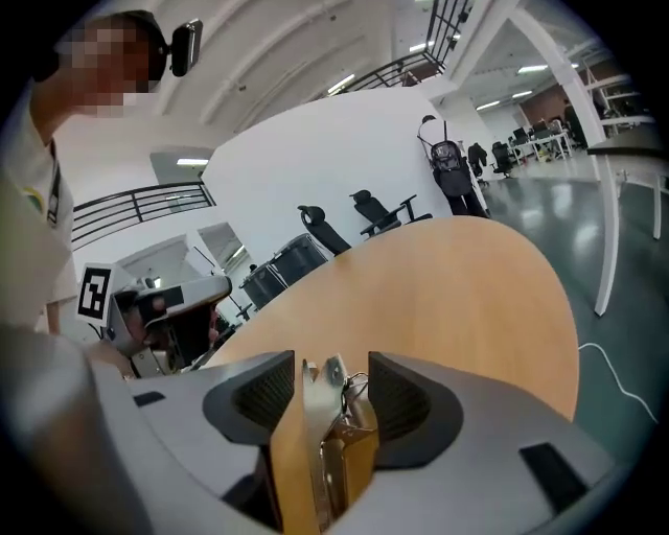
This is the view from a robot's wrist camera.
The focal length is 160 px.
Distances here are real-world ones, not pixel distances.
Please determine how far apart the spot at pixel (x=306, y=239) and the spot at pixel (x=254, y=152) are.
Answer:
193.7 cm
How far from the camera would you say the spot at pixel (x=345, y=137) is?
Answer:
182.8 cm
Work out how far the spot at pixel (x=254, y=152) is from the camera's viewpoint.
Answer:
220.1 cm
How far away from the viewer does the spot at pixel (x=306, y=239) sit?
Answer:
208.0 cm
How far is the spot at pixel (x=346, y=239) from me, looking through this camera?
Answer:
241.1 cm
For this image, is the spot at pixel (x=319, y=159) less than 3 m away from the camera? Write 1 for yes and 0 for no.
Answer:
1
